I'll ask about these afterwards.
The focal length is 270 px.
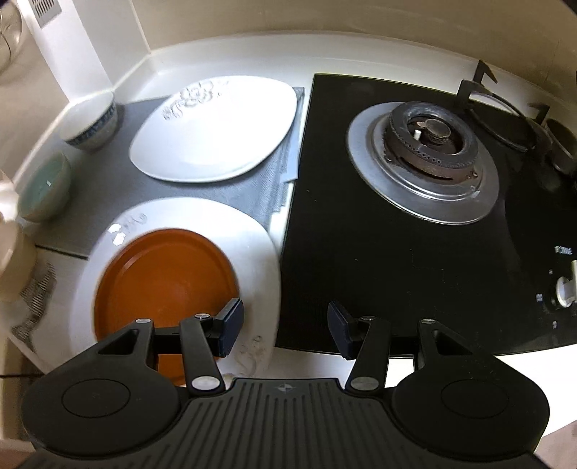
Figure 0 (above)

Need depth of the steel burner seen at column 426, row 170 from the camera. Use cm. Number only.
24.3
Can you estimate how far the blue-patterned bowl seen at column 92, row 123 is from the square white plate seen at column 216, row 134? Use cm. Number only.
20.6
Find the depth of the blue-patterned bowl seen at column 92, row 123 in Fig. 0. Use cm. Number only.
30.4
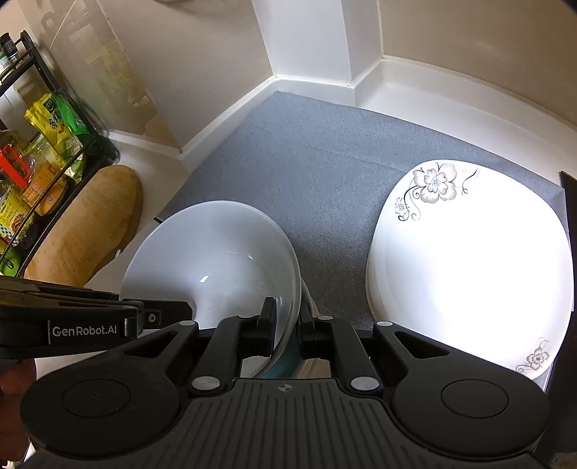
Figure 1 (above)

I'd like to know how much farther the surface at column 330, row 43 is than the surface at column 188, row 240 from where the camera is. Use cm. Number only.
14.1
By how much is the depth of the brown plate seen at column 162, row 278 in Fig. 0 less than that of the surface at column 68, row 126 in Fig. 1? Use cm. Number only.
14.6
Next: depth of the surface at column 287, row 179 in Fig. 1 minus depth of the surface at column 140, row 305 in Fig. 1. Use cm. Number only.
20.3
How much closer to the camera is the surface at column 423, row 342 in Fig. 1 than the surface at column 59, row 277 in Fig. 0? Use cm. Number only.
17.9
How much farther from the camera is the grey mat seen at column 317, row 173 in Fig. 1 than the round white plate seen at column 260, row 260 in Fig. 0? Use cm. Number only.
11.2
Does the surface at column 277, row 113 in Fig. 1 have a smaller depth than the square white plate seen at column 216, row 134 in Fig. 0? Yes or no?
no
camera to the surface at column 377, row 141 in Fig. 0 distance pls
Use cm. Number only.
28.6
